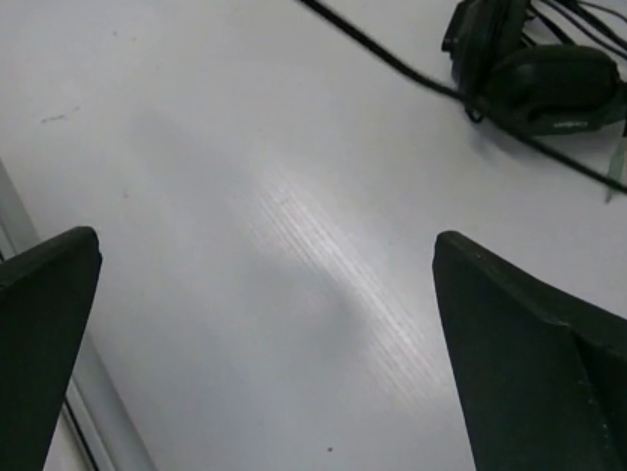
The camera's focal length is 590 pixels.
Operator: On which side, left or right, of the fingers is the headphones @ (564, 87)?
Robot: right
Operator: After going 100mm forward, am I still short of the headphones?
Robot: yes
